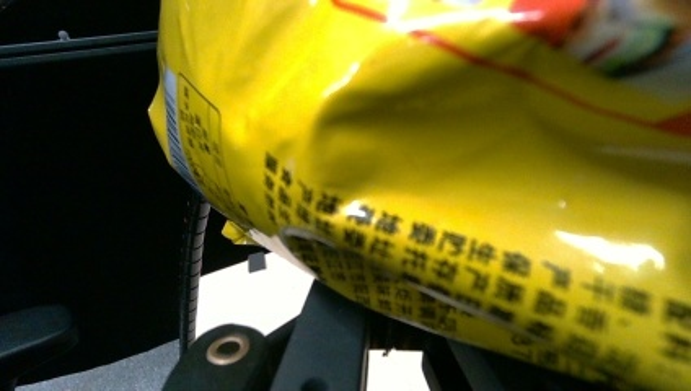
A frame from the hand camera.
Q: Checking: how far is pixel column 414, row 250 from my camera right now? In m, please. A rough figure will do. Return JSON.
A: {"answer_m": 0.05}
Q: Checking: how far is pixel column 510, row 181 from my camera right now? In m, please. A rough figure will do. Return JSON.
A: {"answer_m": 0.05}
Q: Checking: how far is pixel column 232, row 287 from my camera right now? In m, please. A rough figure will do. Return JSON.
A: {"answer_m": 0.39}
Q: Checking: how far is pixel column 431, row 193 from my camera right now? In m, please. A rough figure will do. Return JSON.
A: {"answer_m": 0.06}
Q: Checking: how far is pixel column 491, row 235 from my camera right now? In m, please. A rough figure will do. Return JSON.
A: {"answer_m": 0.05}
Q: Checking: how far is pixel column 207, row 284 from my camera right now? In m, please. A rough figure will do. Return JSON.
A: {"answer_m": 0.40}
